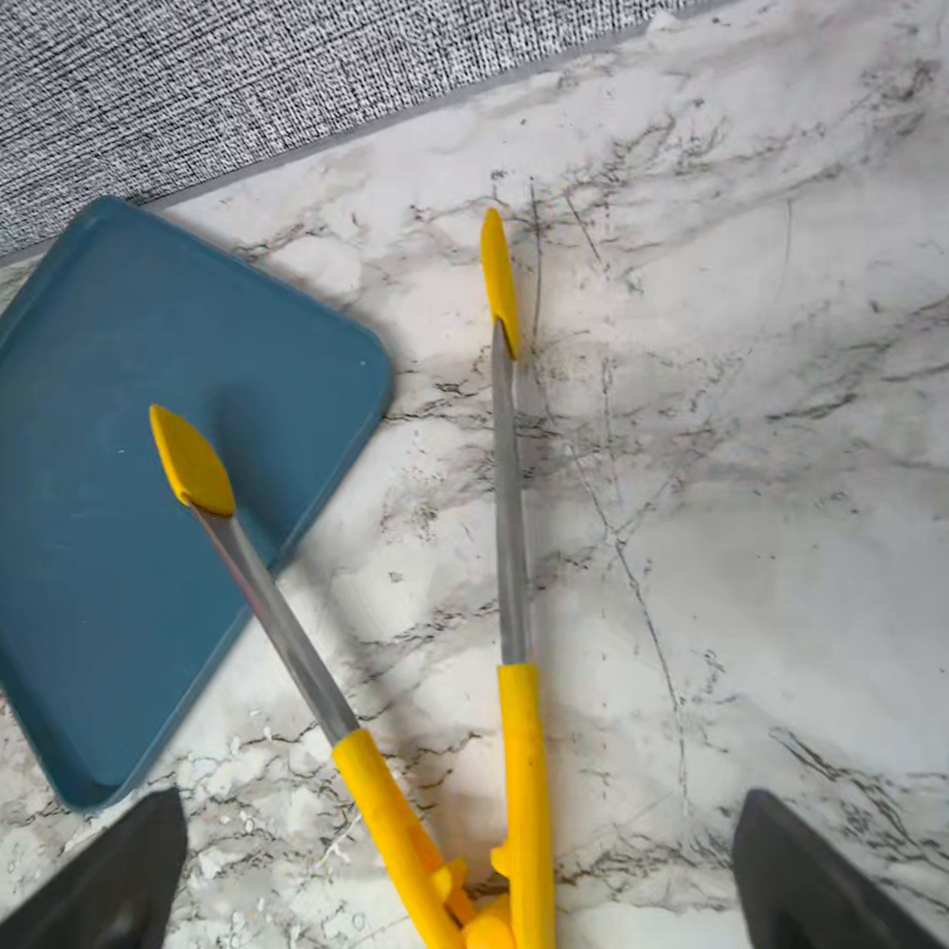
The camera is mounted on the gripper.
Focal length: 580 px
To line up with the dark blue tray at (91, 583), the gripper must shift left.
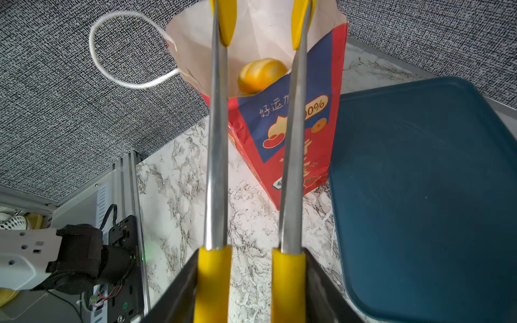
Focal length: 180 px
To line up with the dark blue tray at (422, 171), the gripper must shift right.
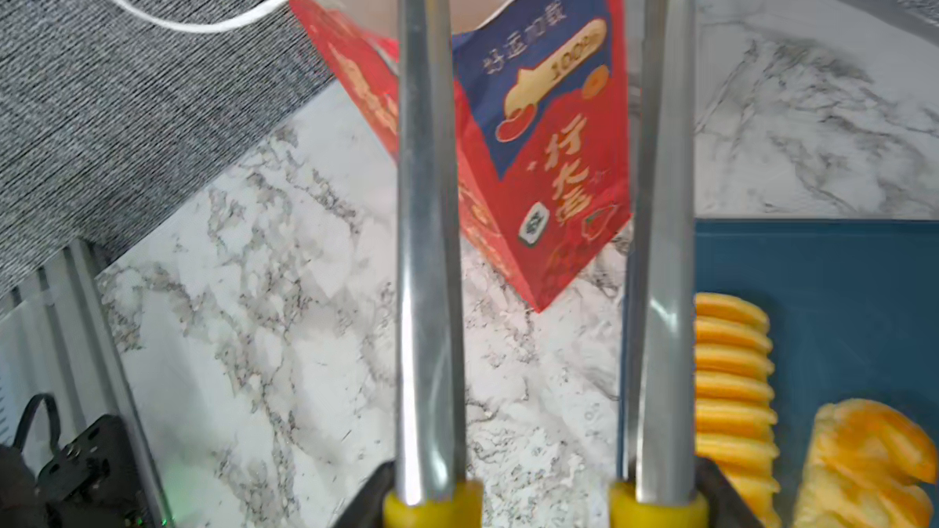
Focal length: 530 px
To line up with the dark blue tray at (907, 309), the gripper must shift right.
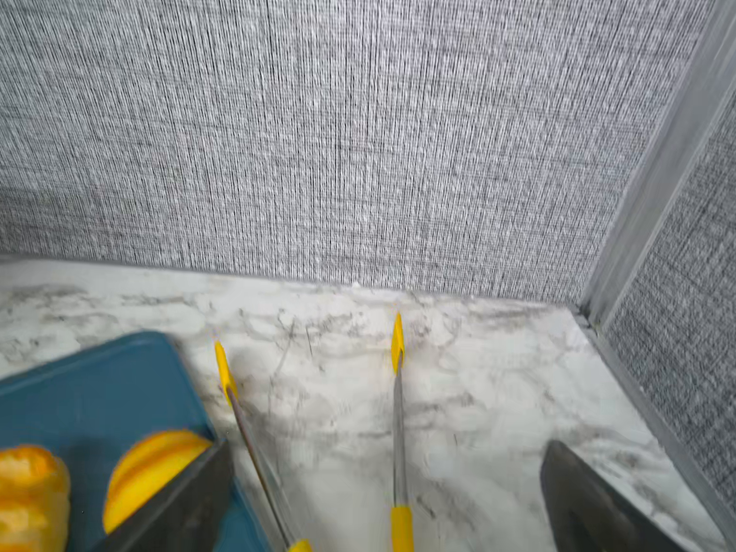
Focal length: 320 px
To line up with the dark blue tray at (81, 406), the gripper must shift left.
